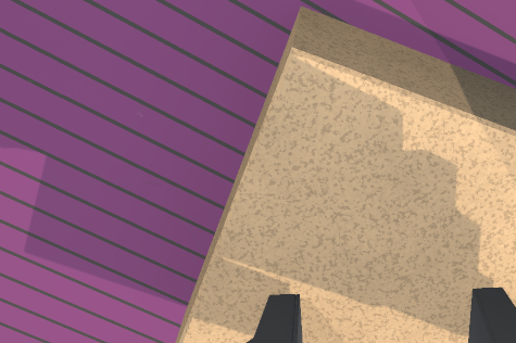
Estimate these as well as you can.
### Would the tool's pointing direction hit within 1.2 centimetres of the box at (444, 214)? Return a boolean.
false

### From the end effector's own viewpoint, up or down to point at the point at (60, 152)?
up

### I need the distance from the fingertips to the point at (200, 150). Round it. Say it as you would aloud.
six centimetres

### What side-to-side motion aligns the claw with the point at (60, 152)? Round it. Say it as you would aloud.
left eight centimetres

### how much further does the gripper need to advance to be level with the point at (60, 152)
Round it. Say it as you would aloud.
four centimetres

